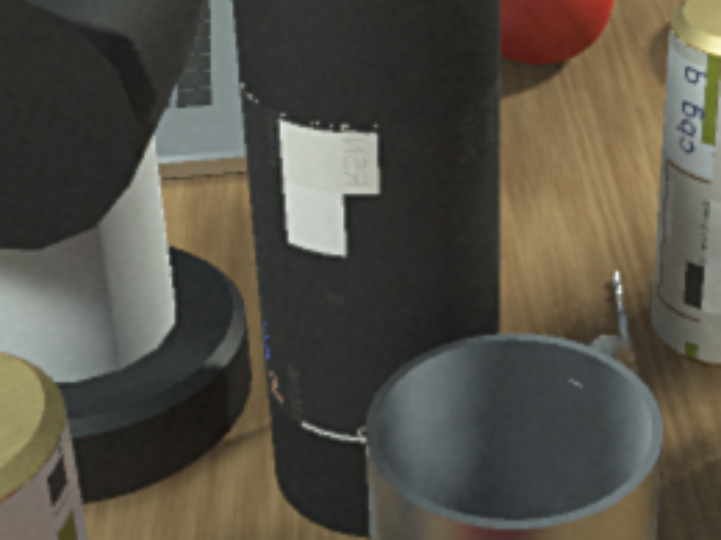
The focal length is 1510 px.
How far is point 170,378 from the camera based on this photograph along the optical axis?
20.19 inches

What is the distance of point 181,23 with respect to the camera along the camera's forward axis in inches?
19.33

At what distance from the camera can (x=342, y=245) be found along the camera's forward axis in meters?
0.43

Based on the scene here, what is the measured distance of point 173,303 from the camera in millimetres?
538

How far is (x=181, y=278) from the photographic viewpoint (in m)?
0.56

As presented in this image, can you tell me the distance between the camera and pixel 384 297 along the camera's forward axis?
1.451 feet

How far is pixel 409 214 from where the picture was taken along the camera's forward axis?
42.8 centimetres
